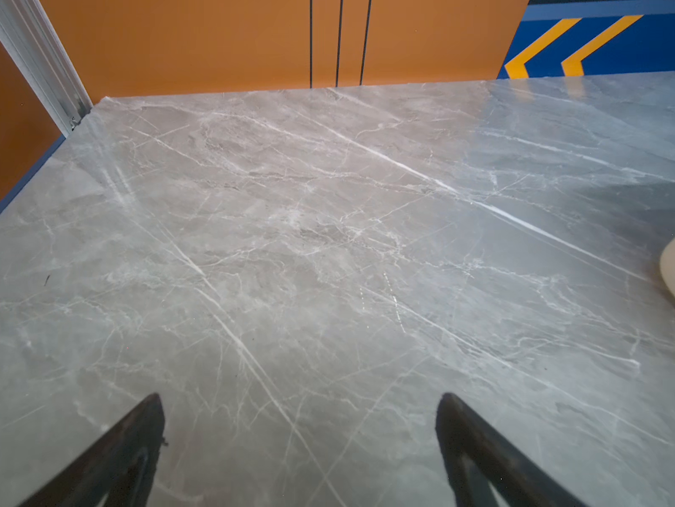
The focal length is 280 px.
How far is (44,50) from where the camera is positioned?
304 millimetres

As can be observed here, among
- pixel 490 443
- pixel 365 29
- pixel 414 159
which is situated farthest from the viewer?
pixel 365 29

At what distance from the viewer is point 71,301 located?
16.8 cm

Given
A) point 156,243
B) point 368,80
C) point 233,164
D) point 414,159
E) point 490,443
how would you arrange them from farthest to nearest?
point 368,80 → point 414,159 → point 233,164 → point 156,243 → point 490,443

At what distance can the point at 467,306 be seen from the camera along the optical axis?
0.190 metres

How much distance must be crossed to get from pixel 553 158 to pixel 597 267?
0.129 m

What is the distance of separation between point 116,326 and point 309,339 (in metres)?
0.120

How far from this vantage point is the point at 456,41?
15.88 inches

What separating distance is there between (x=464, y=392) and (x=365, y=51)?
1.311 feet

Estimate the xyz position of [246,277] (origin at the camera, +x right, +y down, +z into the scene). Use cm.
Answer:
(-6.4, 1.6, 19.1)

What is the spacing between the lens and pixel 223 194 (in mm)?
242

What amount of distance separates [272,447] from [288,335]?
0.175ft

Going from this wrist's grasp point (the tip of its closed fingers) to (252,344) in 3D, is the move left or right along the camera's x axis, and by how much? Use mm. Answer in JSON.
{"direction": "left", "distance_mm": 39}

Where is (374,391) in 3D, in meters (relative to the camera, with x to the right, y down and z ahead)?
(0.018, 0.068, 0.154)

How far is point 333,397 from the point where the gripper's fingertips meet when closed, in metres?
0.061

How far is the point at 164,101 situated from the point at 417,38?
1.142ft

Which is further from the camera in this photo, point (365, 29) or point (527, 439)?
point (365, 29)

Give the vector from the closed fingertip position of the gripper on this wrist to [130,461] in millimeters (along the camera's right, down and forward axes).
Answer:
(-42, 2, -25)

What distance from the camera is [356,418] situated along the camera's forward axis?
0.476ft

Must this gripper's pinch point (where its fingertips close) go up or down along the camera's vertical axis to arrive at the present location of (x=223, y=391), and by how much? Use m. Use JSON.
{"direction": "down", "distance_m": 0.019}

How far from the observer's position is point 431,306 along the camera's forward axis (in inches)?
7.41

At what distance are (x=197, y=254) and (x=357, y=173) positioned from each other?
158 mm

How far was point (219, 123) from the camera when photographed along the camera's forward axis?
1.050 ft

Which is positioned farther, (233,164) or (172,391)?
(233,164)

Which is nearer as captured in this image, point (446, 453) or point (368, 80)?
point (446, 453)

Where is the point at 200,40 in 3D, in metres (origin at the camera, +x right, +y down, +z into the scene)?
(-0.179, -0.258, 0.345)

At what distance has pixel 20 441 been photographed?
0.122 m
